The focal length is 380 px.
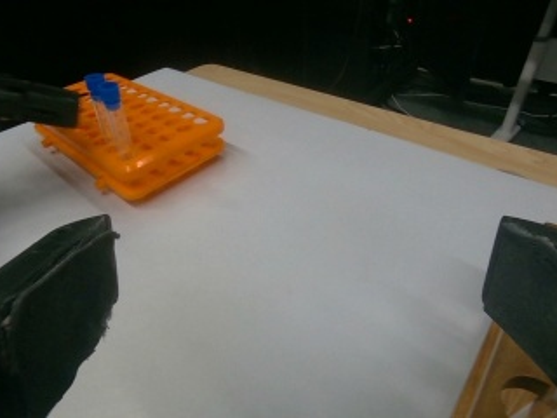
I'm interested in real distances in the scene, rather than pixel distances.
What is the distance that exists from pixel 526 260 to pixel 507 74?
2229 millimetres

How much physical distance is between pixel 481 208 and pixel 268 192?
0.623ft

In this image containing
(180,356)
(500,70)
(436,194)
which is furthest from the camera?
(500,70)

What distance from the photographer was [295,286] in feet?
0.919

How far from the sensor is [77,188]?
38.4 cm

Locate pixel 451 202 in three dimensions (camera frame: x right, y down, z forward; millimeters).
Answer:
(155, -6, 346)

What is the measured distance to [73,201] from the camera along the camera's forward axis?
1.210 feet

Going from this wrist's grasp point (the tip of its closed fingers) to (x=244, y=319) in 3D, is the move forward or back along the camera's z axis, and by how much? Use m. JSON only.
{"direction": "forward", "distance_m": 0.147}

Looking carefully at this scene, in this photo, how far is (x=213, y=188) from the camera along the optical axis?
37.6 cm

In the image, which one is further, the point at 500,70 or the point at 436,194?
the point at 500,70

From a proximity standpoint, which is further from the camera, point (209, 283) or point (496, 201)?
point (496, 201)

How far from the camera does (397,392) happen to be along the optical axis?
219 millimetres

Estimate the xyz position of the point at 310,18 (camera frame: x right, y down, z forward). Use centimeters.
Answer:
(12.5, -74.7, 148.2)

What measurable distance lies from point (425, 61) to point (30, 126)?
190.6 centimetres

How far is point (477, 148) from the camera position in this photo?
1.474 ft

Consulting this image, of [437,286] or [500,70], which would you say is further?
[500,70]

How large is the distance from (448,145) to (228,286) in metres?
0.324

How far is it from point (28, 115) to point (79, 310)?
0.295m

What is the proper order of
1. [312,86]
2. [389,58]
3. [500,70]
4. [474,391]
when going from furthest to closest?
1. [500,70]
2. [389,58]
3. [312,86]
4. [474,391]

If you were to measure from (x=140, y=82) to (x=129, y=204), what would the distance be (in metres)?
0.327

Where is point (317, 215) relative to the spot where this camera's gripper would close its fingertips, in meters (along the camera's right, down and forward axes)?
(0.031, -0.001, 0.227)

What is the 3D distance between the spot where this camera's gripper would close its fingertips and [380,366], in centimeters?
15.9

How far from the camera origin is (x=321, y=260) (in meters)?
0.298

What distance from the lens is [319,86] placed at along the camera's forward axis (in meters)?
1.628

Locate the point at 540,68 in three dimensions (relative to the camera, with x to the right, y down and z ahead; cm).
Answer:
(96.7, -51.9, 143.5)

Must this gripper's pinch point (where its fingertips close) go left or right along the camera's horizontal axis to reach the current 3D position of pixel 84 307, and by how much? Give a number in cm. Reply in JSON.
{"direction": "left", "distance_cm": 4.1}

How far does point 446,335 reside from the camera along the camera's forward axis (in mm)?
246
